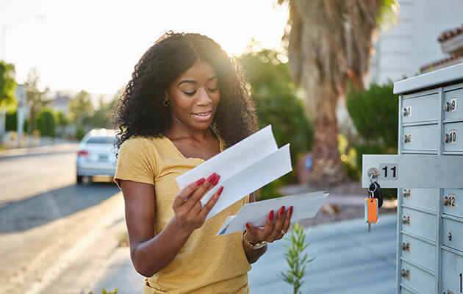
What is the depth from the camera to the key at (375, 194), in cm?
160.7
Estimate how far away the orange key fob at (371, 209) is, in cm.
161.9
